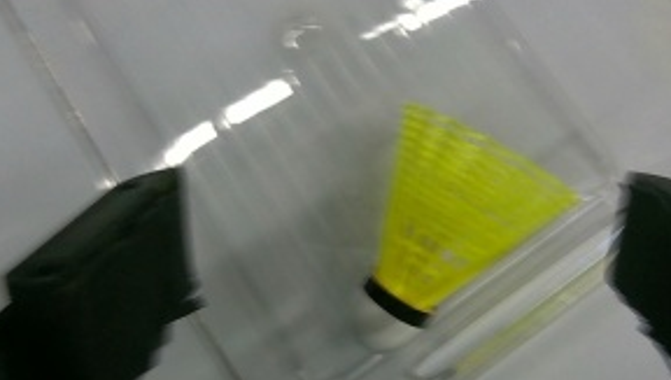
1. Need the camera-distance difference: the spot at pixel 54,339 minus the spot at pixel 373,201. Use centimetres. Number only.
-13.5
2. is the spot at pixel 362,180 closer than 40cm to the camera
Yes.
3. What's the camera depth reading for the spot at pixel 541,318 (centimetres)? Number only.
19.4
